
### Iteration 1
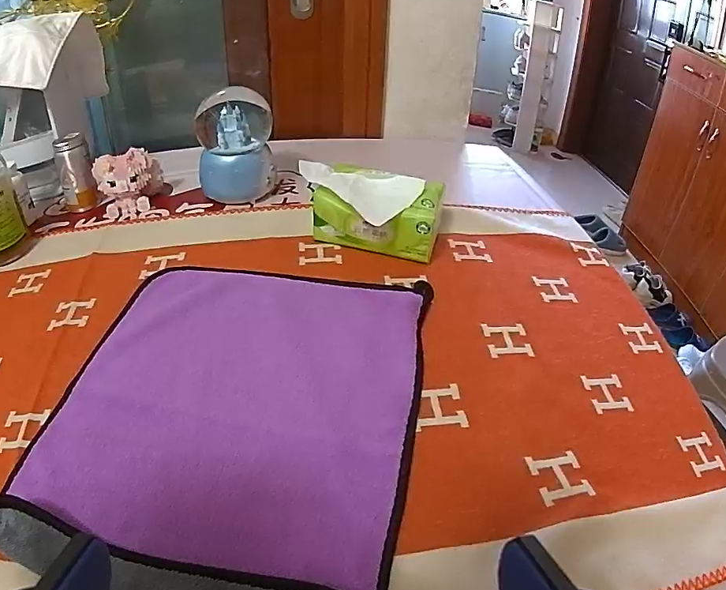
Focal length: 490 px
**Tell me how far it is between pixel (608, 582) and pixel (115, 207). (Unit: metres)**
0.68 m

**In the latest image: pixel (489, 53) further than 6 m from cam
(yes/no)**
no


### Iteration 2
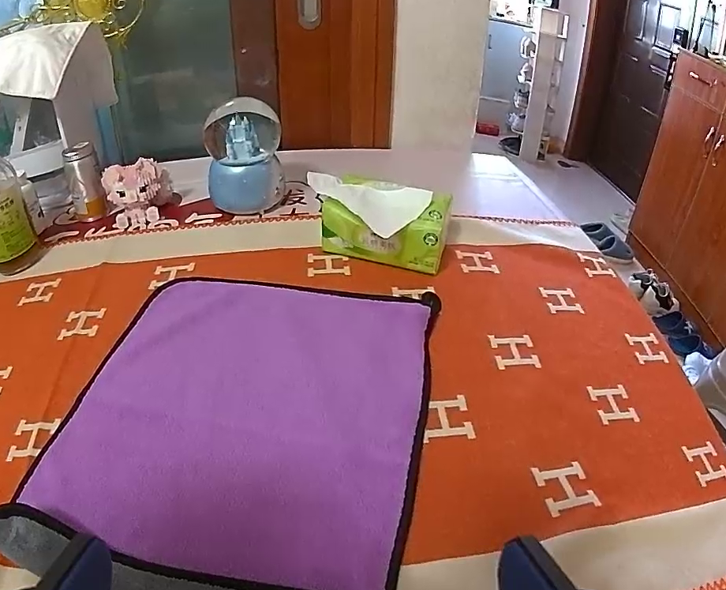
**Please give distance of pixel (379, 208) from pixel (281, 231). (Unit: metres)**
0.15 m


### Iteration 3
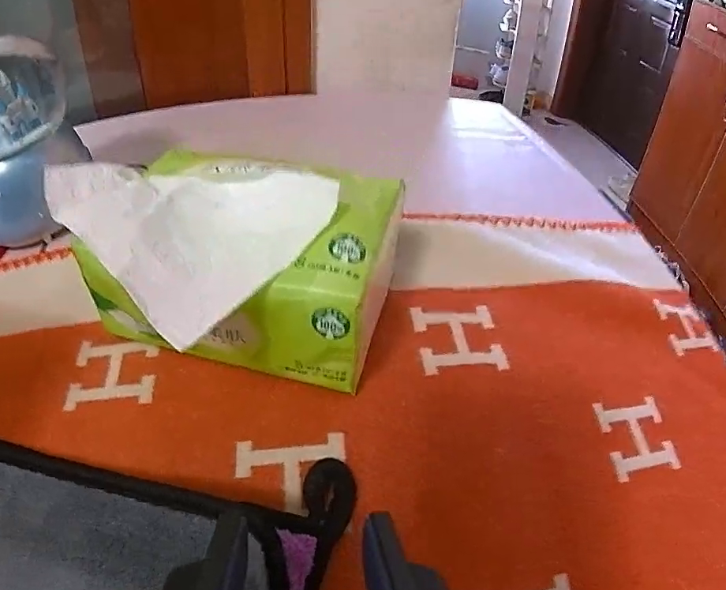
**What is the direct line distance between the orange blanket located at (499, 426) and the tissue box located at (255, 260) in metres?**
0.13 m

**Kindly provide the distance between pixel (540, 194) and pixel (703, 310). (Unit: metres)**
1.56 m

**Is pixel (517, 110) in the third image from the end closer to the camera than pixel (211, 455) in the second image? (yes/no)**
no

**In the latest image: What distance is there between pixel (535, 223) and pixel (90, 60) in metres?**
0.51 m

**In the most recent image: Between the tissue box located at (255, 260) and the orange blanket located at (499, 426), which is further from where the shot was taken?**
the orange blanket

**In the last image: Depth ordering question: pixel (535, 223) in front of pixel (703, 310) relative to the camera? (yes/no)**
yes

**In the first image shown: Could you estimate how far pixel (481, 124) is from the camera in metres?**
3.34 m

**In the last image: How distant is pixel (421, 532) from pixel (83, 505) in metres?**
0.14 m

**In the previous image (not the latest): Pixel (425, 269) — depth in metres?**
0.53 m

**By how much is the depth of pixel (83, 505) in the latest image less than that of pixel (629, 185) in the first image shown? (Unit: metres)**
2.52 m

